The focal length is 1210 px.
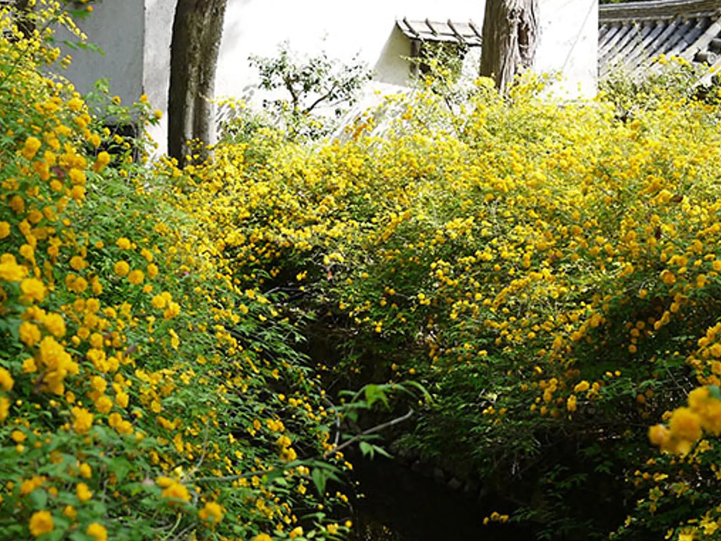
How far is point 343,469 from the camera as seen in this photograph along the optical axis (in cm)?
295

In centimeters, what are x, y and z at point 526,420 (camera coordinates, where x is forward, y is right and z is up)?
(479, 64, -57)

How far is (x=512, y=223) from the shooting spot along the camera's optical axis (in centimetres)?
585

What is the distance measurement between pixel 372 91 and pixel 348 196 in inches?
165

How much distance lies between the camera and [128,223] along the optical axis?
3.36m

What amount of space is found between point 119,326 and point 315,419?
1.11 metres

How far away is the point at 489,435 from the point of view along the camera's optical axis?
495 centimetres

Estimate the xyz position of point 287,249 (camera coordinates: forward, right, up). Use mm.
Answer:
(7961, -480, 140)

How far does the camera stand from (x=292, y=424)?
17.2 feet

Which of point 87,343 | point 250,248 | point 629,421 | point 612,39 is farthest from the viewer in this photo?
point 612,39

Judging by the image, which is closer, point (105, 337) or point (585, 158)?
point (105, 337)

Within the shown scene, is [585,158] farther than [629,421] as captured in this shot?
Yes

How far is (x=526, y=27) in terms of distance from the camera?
8551 mm

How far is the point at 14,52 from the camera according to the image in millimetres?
3832

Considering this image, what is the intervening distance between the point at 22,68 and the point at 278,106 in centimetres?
733

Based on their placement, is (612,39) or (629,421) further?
(612,39)

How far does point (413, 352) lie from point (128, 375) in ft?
11.7

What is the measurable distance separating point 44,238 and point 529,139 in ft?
14.6

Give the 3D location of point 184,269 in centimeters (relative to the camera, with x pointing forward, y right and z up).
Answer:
(390, -57, 1)

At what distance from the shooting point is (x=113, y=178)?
3483 mm

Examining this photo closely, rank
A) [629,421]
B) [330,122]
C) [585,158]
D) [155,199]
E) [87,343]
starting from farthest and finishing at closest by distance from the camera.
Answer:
[330,122], [585,158], [629,421], [155,199], [87,343]

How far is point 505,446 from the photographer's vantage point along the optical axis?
500 centimetres

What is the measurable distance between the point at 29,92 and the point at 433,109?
5201mm
